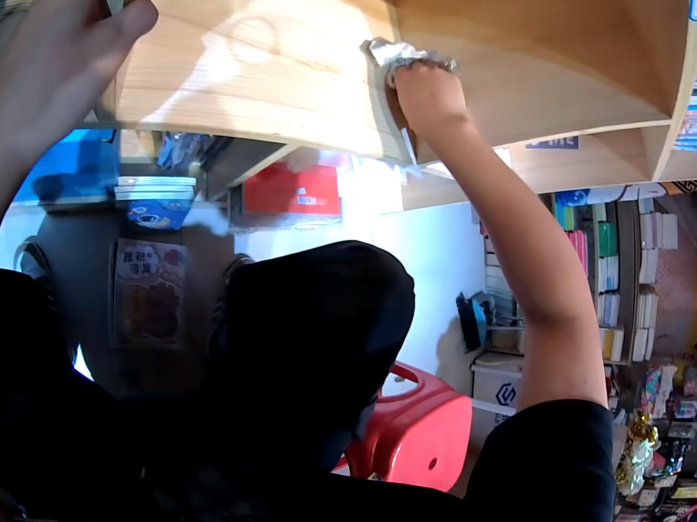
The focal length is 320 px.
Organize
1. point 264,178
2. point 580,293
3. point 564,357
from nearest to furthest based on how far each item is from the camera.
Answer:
1. point 564,357
2. point 580,293
3. point 264,178

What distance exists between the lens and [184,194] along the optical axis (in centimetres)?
47.0

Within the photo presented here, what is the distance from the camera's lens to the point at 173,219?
0.56 m

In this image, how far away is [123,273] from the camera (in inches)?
18.85

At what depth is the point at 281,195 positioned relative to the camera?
0.57 meters

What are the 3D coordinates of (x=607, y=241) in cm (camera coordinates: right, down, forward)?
(117.9, -8.8, 107.0)

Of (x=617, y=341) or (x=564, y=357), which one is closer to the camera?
(x=564, y=357)

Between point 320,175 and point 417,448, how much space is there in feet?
1.79

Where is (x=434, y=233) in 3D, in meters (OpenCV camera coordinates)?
(0.376, -0.118, 1.331)

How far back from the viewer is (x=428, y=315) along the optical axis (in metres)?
1.27

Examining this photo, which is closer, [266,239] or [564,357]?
[564,357]

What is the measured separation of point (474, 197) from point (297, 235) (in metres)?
0.59

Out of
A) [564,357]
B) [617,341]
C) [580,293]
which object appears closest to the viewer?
[564,357]

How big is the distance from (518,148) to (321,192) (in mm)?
505

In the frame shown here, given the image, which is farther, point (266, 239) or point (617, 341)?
point (617, 341)

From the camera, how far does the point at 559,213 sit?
1202 mm

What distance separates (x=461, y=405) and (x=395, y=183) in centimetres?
86.2

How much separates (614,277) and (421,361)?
39.22 inches

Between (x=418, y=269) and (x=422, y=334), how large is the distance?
267mm

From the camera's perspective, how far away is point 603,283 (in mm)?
1087

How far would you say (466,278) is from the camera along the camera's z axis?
144.1cm

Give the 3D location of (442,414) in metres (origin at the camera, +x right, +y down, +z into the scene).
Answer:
(0.178, 0.292, 0.527)

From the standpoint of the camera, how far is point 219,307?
652 millimetres
